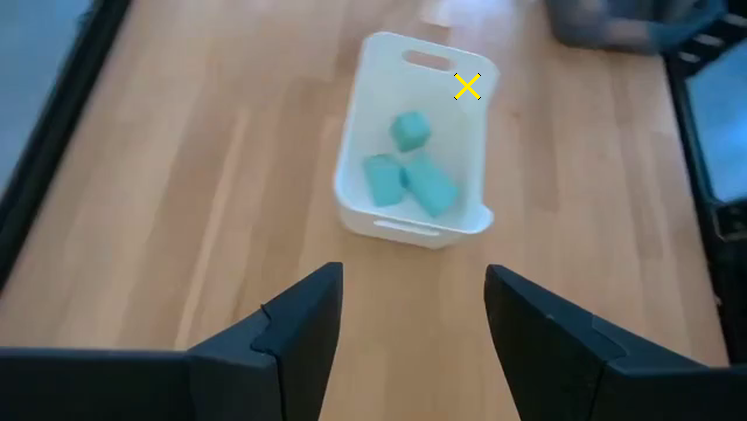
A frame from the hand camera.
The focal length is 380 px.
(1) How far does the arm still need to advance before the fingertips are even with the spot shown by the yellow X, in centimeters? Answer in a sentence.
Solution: The remaining forward travel before the fingers are even with the spot shown by the yellow X is 36 cm.
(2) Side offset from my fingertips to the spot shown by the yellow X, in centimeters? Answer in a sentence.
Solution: To be in line with the spot shown by the yellow X, the fingertips should slide 9 cm right.
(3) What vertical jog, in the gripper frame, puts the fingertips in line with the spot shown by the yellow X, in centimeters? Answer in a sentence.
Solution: In the wrist view, the vertical jog that puts the tool tip in line with the spot shown by the yellow X is 4 cm up.
